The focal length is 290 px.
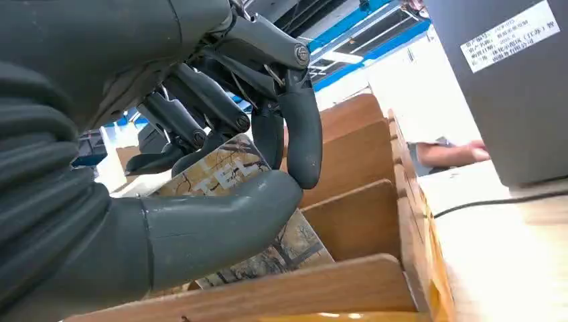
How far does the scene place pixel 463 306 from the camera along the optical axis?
6.47 inches

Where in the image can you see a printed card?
(232, 176)

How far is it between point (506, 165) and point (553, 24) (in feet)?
0.42

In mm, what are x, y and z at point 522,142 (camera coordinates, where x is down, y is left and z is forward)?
(-23, -224, 276)

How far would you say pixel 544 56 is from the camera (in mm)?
246

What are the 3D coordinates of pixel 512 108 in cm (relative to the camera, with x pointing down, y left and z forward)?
(-5.5, -20.9, 27.0)

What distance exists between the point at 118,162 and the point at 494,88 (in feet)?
3.27

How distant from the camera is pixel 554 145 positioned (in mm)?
265

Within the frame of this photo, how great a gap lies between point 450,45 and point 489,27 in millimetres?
33

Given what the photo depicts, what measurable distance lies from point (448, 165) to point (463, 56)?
0.63 m

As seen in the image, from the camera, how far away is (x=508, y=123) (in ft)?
0.91

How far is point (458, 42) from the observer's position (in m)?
0.27

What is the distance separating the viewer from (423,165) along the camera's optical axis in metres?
0.92

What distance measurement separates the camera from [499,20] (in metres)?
0.25

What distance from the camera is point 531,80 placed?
256 mm
